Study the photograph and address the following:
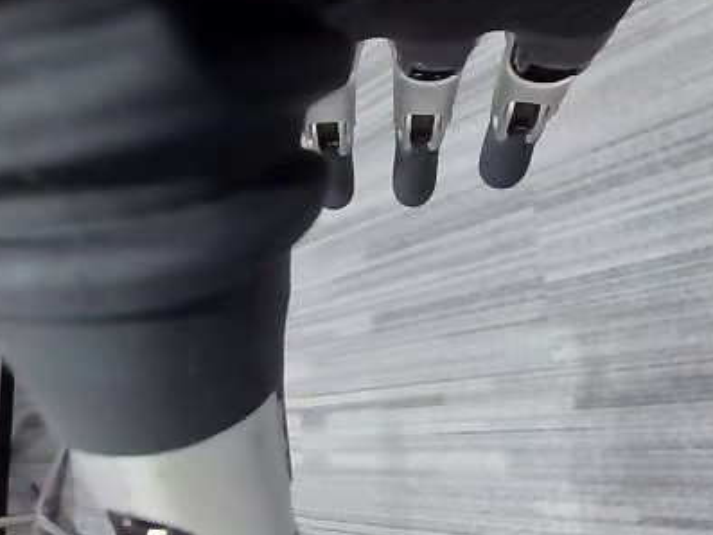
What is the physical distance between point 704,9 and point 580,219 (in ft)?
0.808

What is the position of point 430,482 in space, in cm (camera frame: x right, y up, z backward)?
(10.2, -29.9, -74.4)

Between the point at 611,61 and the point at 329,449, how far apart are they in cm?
68.0

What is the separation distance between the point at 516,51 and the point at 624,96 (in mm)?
608

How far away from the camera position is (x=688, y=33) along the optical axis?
603 millimetres

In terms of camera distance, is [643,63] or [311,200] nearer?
[311,200]

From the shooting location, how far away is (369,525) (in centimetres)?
80.2

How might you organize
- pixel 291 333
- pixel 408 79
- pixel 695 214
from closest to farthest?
pixel 408 79 → pixel 695 214 → pixel 291 333

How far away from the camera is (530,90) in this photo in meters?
0.135

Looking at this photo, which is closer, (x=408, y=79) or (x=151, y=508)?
(x=151, y=508)

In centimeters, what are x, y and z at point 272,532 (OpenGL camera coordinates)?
(-1.1, -3.4, -6.9)

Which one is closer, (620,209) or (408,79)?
(408,79)

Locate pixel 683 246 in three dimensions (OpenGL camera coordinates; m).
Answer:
(0.341, 0.021, -0.576)

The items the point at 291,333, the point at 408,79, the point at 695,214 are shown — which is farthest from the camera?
the point at 291,333

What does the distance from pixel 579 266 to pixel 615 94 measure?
0.204 meters

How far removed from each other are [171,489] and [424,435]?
74.1cm

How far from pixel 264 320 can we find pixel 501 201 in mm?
704

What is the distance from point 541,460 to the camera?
643 mm

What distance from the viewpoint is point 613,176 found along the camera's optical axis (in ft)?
2.084

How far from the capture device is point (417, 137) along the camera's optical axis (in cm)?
17.0

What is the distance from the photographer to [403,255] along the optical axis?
833 millimetres

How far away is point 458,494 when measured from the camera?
71.0 cm

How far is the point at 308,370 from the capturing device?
944mm
